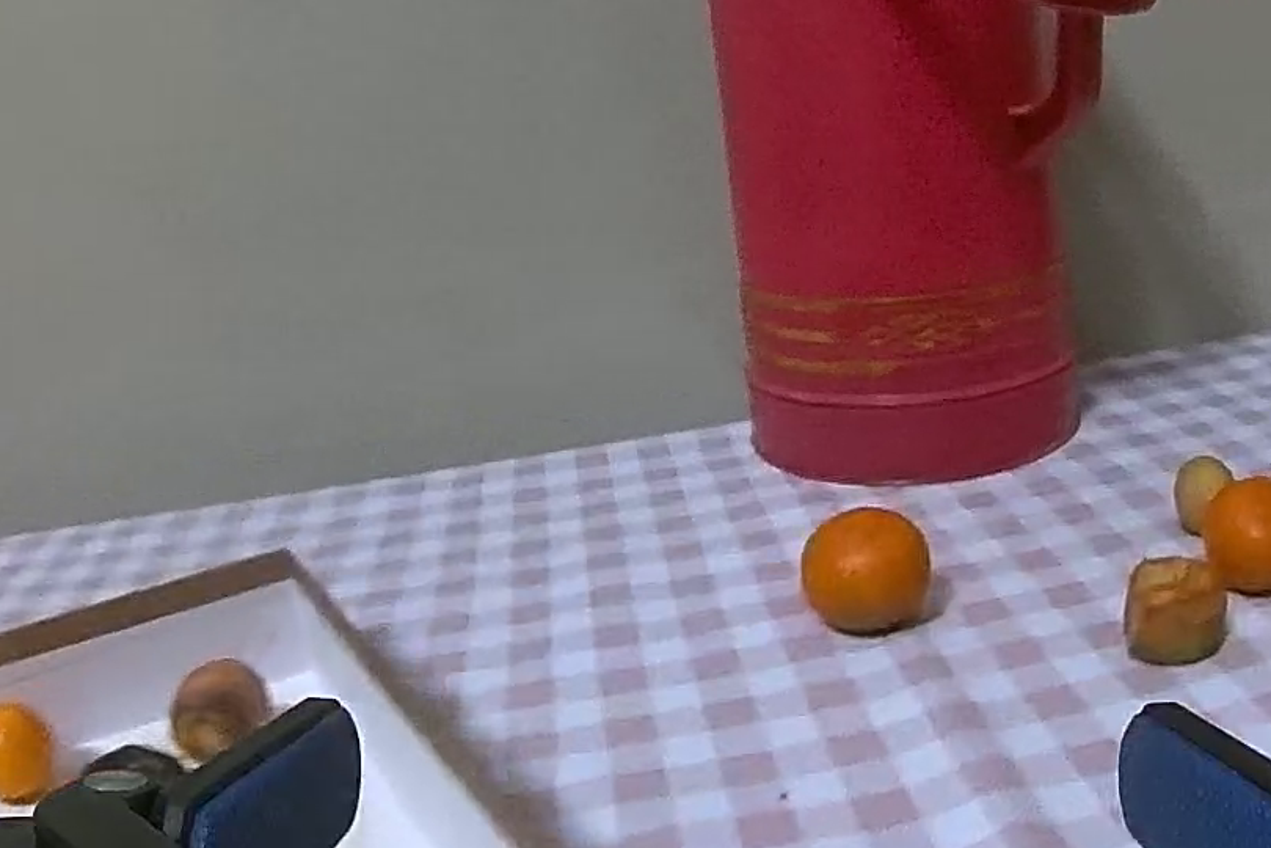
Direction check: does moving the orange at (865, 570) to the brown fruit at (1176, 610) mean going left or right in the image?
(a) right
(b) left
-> a
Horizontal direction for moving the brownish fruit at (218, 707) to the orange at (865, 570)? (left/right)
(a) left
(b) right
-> b
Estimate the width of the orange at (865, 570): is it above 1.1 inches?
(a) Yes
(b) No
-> a
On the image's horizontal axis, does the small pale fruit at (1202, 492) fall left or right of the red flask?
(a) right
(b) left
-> a
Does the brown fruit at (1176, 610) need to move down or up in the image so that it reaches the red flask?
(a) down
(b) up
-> b
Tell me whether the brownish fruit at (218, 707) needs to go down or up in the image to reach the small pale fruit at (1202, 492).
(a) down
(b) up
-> b
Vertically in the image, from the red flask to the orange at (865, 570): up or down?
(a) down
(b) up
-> a
